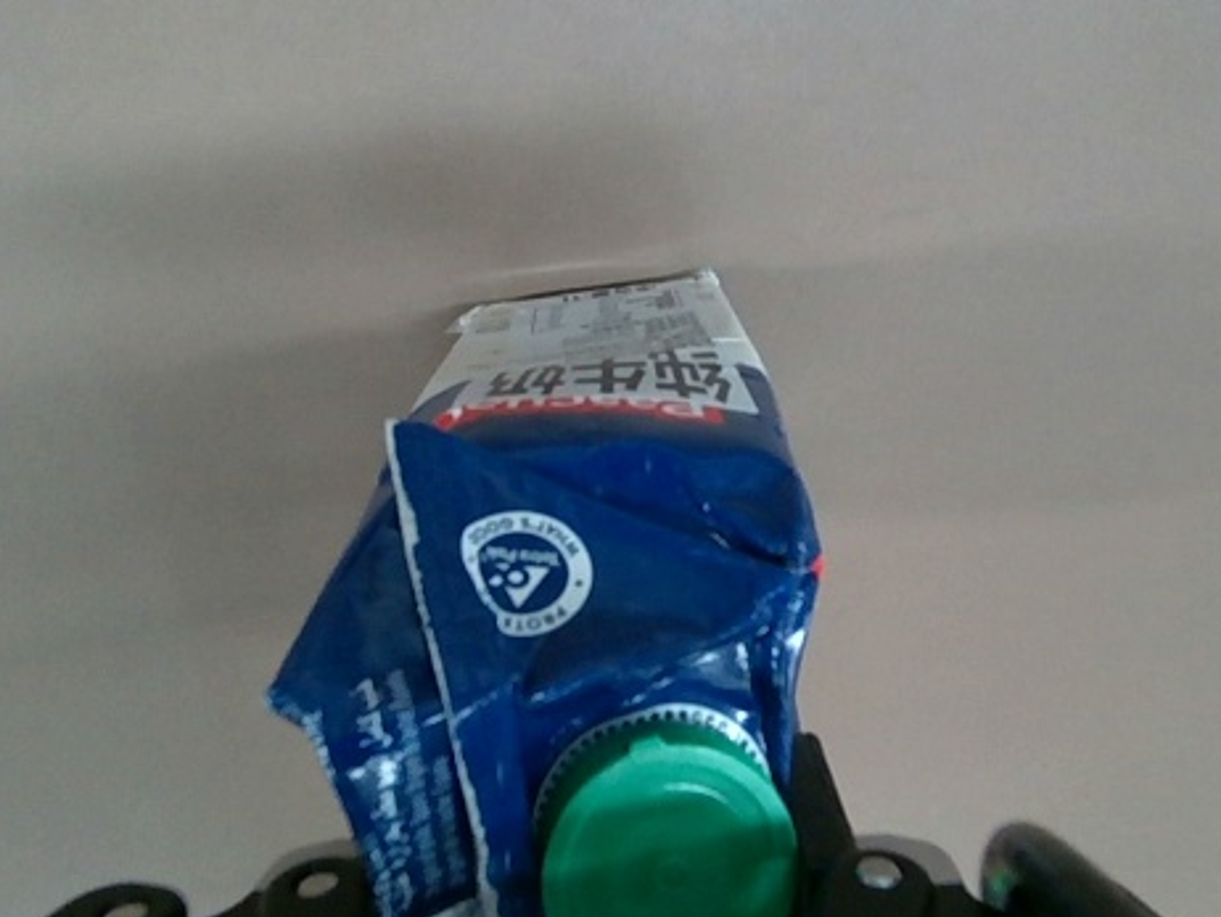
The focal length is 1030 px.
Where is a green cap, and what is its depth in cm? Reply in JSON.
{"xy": [667, 878], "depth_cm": 11.3}
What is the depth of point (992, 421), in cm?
33.2
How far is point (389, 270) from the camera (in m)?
0.298
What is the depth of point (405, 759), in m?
0.111
